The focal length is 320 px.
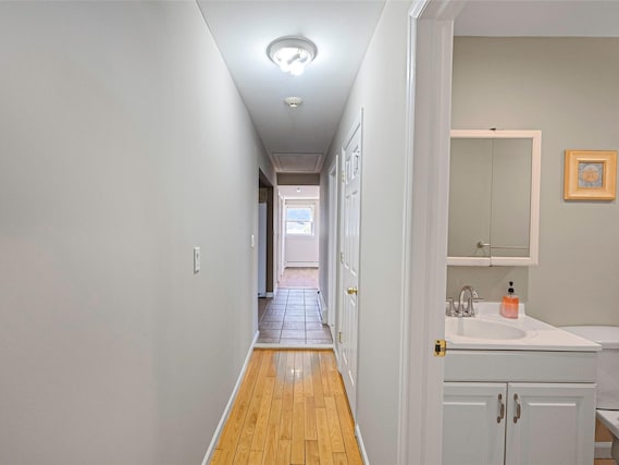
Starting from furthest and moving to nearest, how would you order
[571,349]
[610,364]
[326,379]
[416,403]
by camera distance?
[326,379] > [610,364] > [571,349] > [416,403]

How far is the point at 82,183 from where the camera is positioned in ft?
2.32

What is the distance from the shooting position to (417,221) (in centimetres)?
108

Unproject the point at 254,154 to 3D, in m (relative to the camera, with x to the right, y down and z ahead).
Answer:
(-0.59, -0.82, 3.37)

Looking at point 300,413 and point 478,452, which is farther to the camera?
point 300,413

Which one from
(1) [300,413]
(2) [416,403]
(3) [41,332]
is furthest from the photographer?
(1) [300,413]

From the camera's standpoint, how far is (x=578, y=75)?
6.28 feet

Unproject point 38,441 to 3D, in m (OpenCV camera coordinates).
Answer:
(-0.52, 0.40, 0.60)

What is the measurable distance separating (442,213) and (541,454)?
1.24 m

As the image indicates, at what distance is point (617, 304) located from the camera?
195 centimetres

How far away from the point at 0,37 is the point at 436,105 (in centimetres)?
107

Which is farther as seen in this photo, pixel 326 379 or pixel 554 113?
pixel 326 379

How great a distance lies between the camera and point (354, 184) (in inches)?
93.6

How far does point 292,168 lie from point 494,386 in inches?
189

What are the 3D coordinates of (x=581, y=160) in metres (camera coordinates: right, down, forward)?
(1.56, -0.41, 1.92)

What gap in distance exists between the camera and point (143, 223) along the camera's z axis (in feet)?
3.27

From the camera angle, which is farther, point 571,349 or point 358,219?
point 358,219

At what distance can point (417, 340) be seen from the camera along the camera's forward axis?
109 cm

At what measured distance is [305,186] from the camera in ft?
23.4

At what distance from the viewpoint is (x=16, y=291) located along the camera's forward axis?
0.55 meters

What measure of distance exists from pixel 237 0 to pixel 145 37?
26.3 inches

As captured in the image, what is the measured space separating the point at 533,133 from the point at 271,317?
3639 millimetres

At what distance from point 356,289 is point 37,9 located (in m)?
2.02
